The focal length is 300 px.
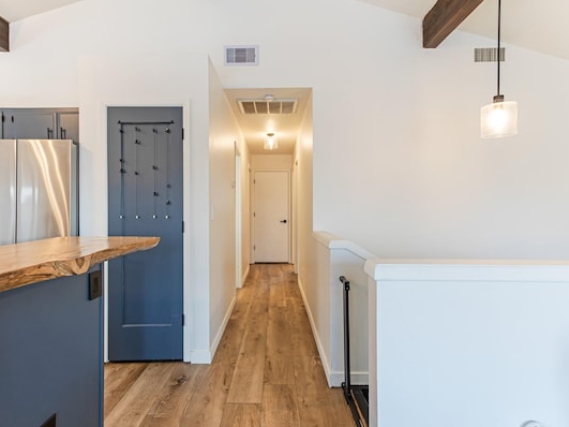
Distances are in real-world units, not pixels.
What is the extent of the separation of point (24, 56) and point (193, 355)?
3.23m

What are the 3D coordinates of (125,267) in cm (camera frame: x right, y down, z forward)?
(-126, 43, 236)

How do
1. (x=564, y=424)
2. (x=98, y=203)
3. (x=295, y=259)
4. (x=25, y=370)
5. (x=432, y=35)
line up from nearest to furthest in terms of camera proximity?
(x=25, y=370) → (x=564, y=424) → (x=98, y=203) → (x=432, y=35) → (x=295, y=259)

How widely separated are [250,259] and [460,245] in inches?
167

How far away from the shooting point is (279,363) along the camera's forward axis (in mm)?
2350

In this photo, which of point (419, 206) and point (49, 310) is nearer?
point (49, 310)

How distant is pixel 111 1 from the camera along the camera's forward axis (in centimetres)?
281

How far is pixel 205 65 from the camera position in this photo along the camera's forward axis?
7.78 ft

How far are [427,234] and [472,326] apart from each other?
191 centimetres

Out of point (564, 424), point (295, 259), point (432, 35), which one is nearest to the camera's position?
point (564, 424)

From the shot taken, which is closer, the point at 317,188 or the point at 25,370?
the point at 25,370

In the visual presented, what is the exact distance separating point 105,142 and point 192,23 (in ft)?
4.71

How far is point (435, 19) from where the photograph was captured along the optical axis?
2.68 meters

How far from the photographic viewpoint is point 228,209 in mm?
3425

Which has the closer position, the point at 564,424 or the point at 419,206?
the point at 564,424

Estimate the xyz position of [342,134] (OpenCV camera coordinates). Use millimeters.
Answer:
(550, -752, 2950)

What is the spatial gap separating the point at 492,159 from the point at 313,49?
2.00m

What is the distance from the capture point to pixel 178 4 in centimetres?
283

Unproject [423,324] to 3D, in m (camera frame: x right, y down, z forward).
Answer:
(0.53, 0.43, 1.18)

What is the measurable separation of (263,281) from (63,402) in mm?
3873

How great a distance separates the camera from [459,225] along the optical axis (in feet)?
9.74

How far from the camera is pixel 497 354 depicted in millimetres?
1182

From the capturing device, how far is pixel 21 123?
256cm
